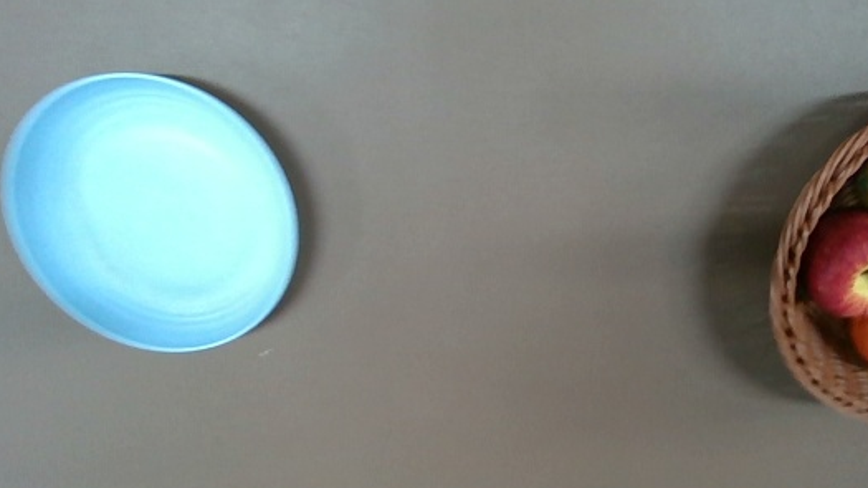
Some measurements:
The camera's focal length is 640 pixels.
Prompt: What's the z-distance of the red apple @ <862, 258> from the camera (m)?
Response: 0.411 m

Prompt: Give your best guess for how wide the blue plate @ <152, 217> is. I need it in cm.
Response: 20.0 cm

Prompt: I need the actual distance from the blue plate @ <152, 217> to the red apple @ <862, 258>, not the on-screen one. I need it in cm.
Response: 49.2 cm

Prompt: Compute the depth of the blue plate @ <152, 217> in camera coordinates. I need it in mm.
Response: 465 mm

